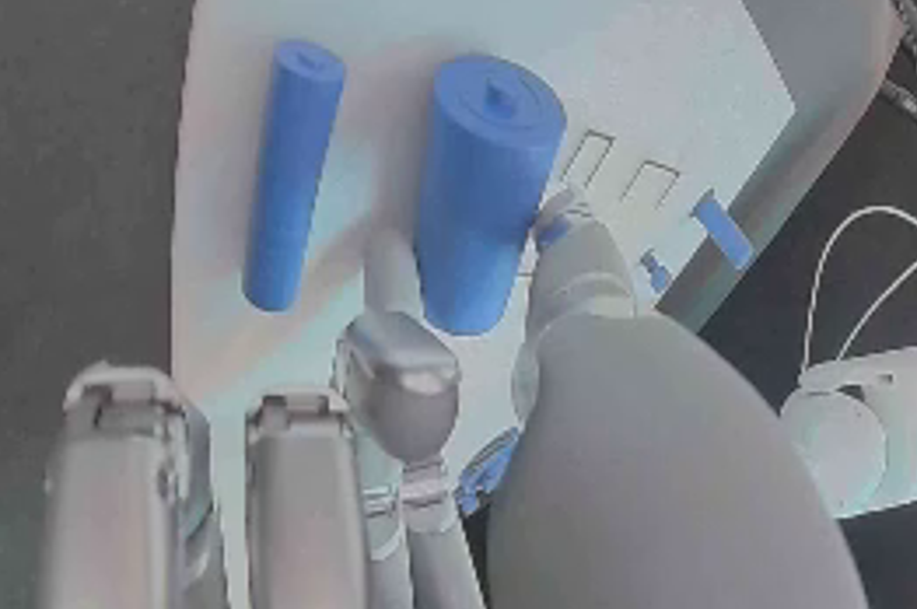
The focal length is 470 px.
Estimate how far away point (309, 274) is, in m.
0.130
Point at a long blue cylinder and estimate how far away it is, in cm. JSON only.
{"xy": [302, 99], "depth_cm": 7.6}
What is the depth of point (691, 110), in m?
0.204
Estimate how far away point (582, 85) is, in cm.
14.7
